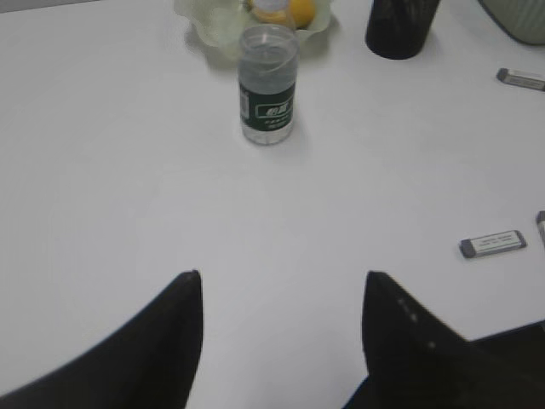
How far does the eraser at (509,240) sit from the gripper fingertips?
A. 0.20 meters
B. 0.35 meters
B
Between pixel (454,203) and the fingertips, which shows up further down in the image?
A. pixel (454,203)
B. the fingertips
B
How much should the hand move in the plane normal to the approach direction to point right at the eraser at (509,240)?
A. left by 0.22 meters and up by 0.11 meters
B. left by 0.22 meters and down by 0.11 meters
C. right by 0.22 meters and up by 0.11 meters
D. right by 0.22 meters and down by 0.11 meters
D
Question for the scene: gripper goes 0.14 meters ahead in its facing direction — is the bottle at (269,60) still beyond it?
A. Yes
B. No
A
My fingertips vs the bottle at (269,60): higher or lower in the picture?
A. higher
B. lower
B
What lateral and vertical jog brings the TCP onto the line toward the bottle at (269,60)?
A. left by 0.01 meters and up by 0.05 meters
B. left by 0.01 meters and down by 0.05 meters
A
